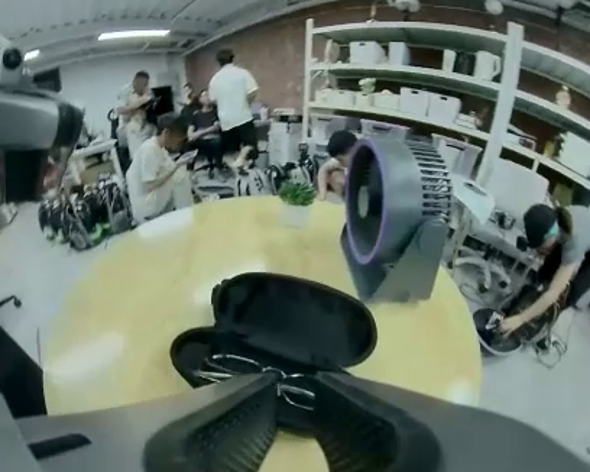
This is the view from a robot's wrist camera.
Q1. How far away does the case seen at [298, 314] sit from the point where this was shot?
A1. 21.0cm.

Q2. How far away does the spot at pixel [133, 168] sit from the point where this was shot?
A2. 140.8cm.

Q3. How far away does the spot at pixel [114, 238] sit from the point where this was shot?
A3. 160.2cm.

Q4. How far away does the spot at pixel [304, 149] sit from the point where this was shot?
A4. 241.4cm.

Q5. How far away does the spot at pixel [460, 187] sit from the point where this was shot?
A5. 108.9cm.

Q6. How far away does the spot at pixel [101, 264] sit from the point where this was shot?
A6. 29.1cm.

